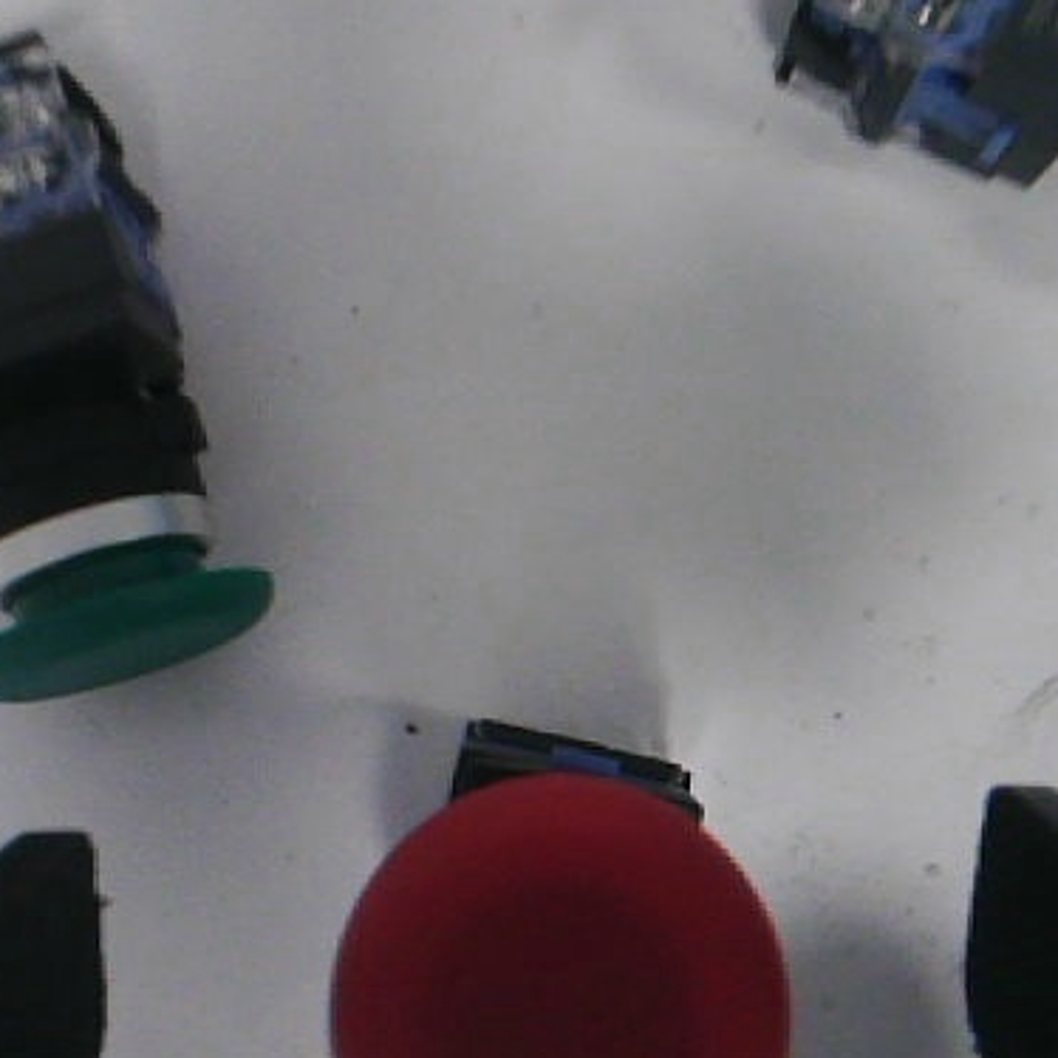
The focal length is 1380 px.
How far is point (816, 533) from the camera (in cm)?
20.0
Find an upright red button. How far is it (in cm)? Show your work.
Position in the image: (561, 1039)
Edges: (342, 946), (787, 1053)
Size in pixels = sqrt((787 - 342)**2 + (1053 - 946)**2) = 458 px
Real size ~ 3.9 cm
Depth = focal length * real size / size in pixels = 1380 * 3.9 / 458 = 11.8 cm
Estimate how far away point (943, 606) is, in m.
0.200
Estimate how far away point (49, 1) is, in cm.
20.0
